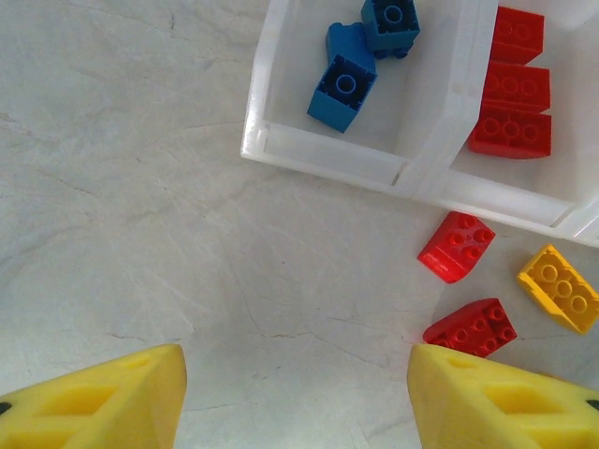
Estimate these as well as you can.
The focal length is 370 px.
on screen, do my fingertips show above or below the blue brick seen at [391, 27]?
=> below
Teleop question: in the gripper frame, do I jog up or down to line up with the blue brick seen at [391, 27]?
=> up
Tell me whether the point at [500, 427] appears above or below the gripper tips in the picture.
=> below
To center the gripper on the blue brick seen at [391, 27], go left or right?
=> right
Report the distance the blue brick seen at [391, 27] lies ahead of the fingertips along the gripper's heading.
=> 22.6cm
